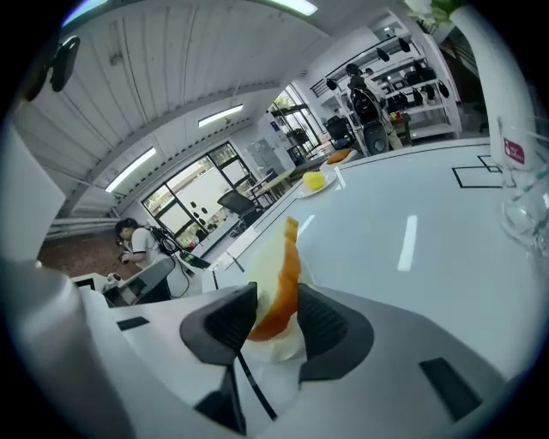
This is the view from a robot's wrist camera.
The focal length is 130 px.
Please tell me the depth of the spot at (289, 201) as seen from the camera. Reply in plain English.
It's roughly 0.47 m from the lens.

Is the gap between the camera and the spot at (232, 239) smaller than 6.9 m?
Yes.

Which is at less depth: the spot at (272, 157) or the spot at (188, 157)? Reply in plain English.
The spot at (188, 157), I think.

Depth estimate for the spot at (284, 157), please. Reply in plain English.
Roughly 4.63 m.

What's the camera's distance to the spot at (180, 231)? Reply in plain English.
The camera is 3.52 m from the spot at (180, 231).

How far is the spot at (317, 170) to the spot at (284, 157)? Reply in plain English.
About 1.66 m.

distance from camera to the spot at (317, 170)? Reply in plain English.
About 3.60 m.

Could you tell me how far apart the spot at (272, 157) and the spot at (289, 201) really are? Reply in plain English.
I get 4.44 m.

